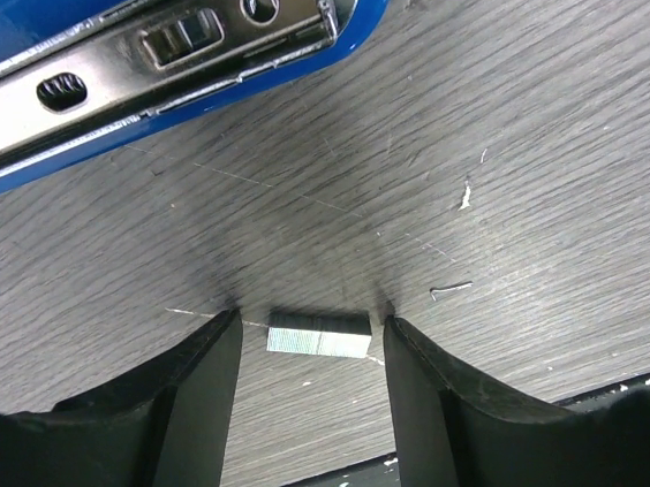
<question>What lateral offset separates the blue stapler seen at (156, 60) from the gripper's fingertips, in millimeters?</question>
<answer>24 mm left</answer>
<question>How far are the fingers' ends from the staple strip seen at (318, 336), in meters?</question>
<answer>roughly 0.007 m</answer>
